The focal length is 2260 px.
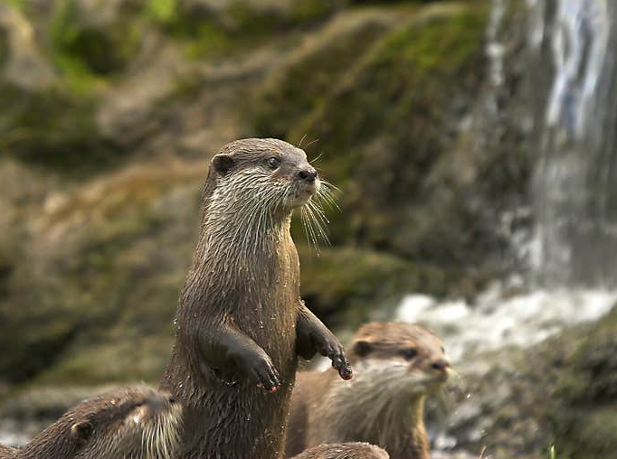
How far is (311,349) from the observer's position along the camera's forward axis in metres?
7.22

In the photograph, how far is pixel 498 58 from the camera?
1611 centimetres

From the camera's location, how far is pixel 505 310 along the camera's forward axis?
45.4 ft

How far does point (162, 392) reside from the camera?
22.6ft

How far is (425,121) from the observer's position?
1622cm

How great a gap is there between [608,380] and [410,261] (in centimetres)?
612

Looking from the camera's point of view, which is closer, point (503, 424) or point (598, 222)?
point (503, 424)

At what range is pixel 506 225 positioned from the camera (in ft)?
50.6

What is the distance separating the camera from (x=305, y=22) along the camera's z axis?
20.5m

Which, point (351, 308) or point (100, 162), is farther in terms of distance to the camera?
point (100, 162)

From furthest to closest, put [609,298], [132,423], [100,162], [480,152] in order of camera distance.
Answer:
[100,162]
[480,152]
[609,298]
[132,423]

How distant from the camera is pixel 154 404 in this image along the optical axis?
21.9ft

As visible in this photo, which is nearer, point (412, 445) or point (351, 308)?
point (412, 445)

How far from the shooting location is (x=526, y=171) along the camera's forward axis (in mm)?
15492

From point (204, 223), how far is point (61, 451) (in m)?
0.89

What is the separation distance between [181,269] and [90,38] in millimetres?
5338

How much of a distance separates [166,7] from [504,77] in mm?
6221

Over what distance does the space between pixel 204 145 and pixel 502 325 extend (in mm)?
6212

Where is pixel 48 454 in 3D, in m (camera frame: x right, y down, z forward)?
(-0.77, 0.67, 6.67)

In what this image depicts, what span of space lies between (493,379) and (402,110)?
17.7ft

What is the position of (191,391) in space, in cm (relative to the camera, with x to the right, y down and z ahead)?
(-36, 50, 692)

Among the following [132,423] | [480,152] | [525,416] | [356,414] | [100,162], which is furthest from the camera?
[100,162]

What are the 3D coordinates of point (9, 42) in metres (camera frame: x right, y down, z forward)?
(-2.67, -1.67, 20.22)
